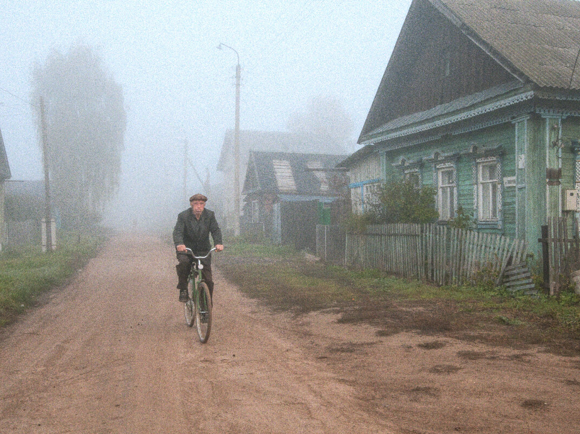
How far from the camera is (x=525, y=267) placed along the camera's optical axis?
9.56 metres

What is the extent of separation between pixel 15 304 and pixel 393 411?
26.5 feet

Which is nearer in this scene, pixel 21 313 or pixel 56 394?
pixel 56 394

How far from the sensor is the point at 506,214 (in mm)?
12230

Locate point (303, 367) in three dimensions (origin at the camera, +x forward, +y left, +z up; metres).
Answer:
(5.68, -0.13, -1.53)

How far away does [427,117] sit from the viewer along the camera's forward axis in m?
14.2

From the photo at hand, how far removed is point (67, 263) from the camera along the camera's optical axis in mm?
17231

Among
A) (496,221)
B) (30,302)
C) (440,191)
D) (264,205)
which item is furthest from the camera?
(264,205)

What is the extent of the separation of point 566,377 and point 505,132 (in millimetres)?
8215

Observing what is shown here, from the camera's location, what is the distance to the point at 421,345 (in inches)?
256

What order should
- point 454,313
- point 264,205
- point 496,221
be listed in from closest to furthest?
point 454,313 → point 496,221 → point 264,205

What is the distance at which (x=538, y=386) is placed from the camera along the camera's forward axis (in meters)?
4.71

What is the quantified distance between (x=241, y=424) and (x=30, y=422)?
1.62m

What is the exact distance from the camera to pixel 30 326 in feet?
28.0

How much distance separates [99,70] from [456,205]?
35822 mm

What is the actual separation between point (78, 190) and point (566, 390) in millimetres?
40413

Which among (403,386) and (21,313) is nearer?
(403,386)

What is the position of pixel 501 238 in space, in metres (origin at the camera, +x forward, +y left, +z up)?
(10.00, -3.79, -0.38)

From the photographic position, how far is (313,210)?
2180 cm

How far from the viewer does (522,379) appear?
4.93 meters

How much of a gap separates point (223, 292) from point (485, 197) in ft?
21.4

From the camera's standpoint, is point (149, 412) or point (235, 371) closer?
point (149, 412)

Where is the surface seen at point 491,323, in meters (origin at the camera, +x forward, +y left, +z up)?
(7.63, -2.74, -1.45)
